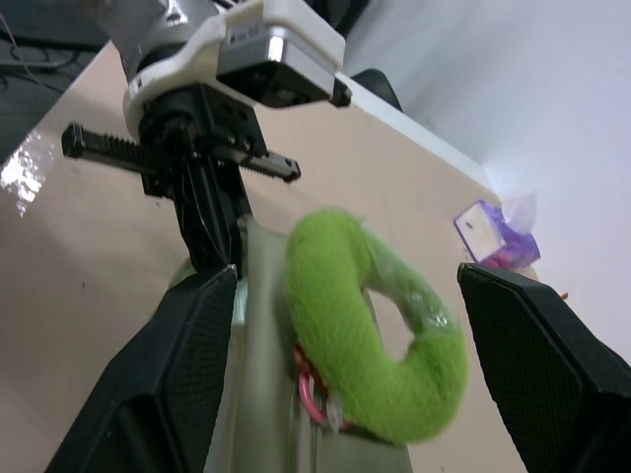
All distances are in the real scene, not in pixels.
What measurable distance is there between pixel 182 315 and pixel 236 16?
0.417ft

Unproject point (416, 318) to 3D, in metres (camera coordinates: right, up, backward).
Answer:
(0.036, -0.027, -0.130)

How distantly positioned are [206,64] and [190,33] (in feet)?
0.134

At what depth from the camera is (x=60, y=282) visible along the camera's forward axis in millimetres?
243

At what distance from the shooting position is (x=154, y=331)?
0.069m

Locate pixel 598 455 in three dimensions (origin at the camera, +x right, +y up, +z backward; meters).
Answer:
(0.044, -0.034, -0.059)

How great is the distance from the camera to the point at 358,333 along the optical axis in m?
0.118

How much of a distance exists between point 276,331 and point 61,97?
0.333 metres

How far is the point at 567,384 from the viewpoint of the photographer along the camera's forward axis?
0.202 feet

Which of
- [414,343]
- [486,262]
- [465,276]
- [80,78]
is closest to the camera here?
[465,276]

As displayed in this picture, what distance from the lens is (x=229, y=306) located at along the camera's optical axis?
0.098 m

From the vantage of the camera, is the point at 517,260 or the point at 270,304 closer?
the point at 270,304

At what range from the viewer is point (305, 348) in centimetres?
12.3

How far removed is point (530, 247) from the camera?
0.640 metres

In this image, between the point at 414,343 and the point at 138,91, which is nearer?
the point at 414,343

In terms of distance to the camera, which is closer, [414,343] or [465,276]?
[465,276]

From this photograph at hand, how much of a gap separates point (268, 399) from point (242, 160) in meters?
0.112

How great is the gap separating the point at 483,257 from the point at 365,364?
1.841ft

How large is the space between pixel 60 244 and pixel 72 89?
6.89 inches

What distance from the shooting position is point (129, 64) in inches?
7.99

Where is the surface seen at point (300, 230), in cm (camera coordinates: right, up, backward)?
(-0.3, 0.2, -13.3)

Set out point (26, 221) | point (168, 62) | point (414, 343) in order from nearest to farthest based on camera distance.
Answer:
point (414, 343) < point (168, 62) < point (26, 221)

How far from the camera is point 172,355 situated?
0.206 ft
